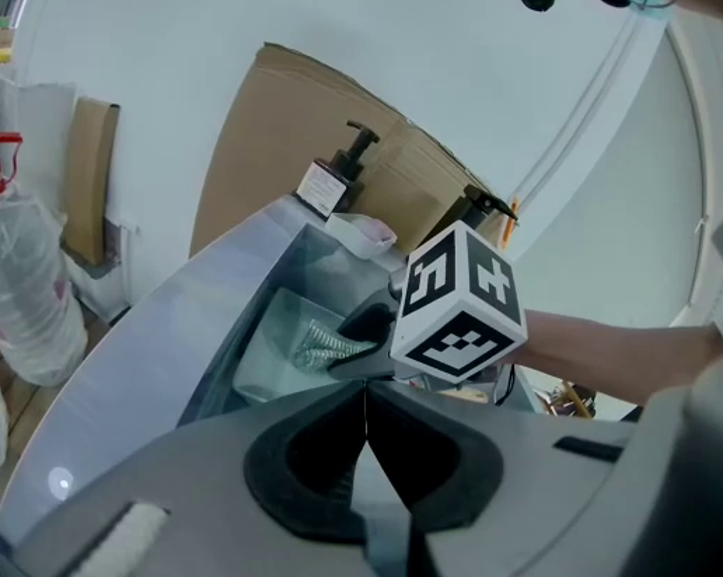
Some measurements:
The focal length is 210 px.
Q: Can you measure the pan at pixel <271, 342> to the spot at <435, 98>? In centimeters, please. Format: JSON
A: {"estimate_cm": 47.6}
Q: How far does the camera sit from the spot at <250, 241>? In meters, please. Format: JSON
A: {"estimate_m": 0.165}
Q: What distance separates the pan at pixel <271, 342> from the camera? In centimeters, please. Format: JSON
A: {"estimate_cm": 23.9}
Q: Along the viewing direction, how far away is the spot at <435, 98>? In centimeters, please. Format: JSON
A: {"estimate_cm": 29.0}
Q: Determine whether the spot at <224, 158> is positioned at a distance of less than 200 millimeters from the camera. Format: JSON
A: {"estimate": false}
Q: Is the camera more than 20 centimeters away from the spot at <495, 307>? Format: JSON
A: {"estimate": false}
